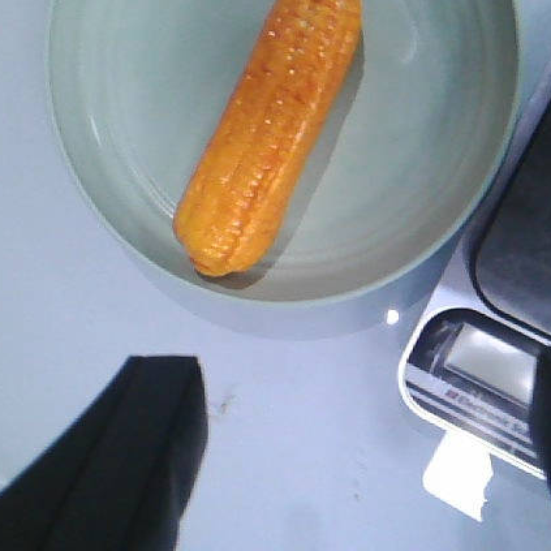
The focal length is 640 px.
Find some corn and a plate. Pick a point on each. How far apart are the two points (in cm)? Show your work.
Corn: at (236, 198), depth ≈ 25.2 cm
Plate: at (162, 7), depth ≈ 28.4 cm
Offset in the image plane ≈ 9.4 cm
Depth offset = 28.4 − 25.2 = 3.2 cm
Straight-line distance = √(offset in the image plane² + depth offset²) = √(9.4² + 3.2²) = 9.9 cm
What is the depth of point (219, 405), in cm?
30.5
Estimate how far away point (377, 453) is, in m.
0.30
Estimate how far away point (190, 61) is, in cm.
28.6
